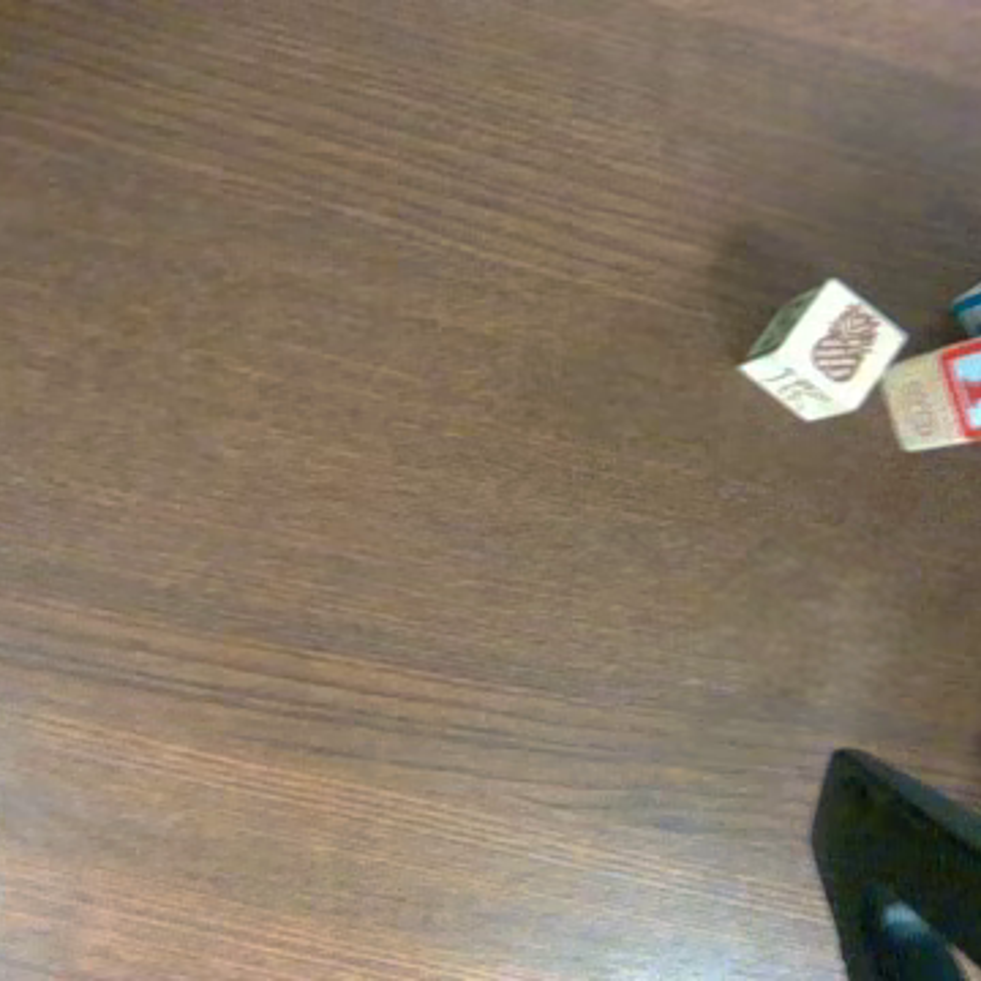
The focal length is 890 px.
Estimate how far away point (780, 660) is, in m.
0.295
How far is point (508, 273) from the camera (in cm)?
29.8
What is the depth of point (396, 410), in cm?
29.3
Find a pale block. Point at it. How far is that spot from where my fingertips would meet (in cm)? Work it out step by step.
Where the fingertips would meet: at (391, 806), depth: about 9.5 cm
Pale block: at (829, 341), depth: about 27.1 cm
Forward = object depth - fingertip depth = 27.1 - 9.5 = 17.6 cm
Right of the fingertips: about 13.3 cm
Down from the fingertips: about -8.0 cm
Total distance = sqrt(forward^2 + right^2 + down^2) = sqrt(17.6^2 + 13.3^2 + (-8.0)^2) = 23.5 cm
